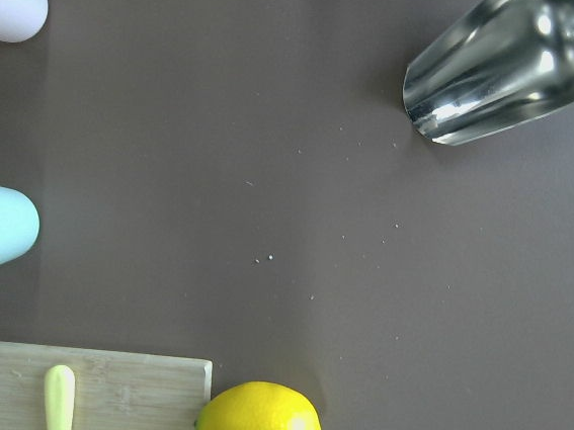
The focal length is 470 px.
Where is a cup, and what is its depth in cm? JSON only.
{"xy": [18, 217], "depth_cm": 35.1}
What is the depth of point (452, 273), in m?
0.36
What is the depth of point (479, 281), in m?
0.36
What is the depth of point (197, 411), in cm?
36.7
